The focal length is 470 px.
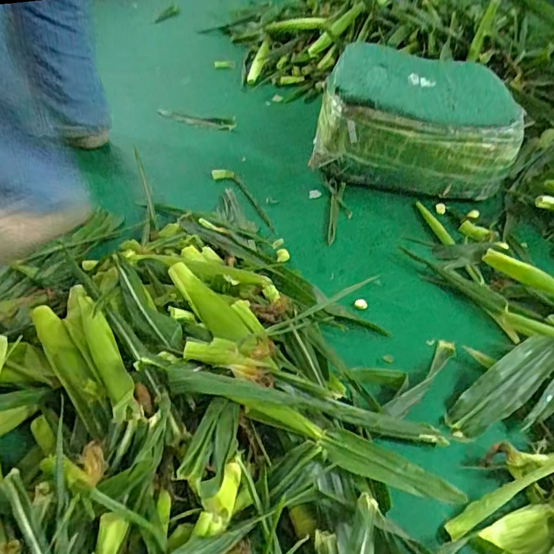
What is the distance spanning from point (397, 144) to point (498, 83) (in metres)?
0.28

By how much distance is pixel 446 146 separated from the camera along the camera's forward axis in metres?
0.86

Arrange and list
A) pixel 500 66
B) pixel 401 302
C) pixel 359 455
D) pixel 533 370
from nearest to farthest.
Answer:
1. pixel 359 455
2. pixel 533 370
3. pixel 401 302
4. pixel 500 66

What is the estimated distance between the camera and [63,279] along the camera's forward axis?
27.99 inches

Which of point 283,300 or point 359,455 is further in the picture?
point 283,300

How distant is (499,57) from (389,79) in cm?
39.0

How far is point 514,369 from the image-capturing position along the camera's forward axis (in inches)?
24.62

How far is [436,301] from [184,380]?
1.513ft

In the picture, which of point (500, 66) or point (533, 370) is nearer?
point (533, 370)

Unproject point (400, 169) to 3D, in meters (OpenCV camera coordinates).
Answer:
(0.239, -0.208, 0.913)

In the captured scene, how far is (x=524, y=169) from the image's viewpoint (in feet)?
3.29

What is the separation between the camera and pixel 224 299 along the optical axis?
60.7cm

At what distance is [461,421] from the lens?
59.9cm

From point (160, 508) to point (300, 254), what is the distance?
1.487ft

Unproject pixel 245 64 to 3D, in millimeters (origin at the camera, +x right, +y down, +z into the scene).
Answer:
(-89, -606, 1345)

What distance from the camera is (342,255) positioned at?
798 mm

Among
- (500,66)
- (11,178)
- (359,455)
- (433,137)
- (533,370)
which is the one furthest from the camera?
(500,66)

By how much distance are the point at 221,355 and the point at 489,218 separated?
65.8 cm

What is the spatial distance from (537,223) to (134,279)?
762 millimetres

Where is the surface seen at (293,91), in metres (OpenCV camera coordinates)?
(0.046, -0.513, 1.306)

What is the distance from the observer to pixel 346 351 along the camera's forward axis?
0.67 m

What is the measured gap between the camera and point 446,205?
944mm

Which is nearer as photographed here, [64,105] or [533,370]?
[533,370]
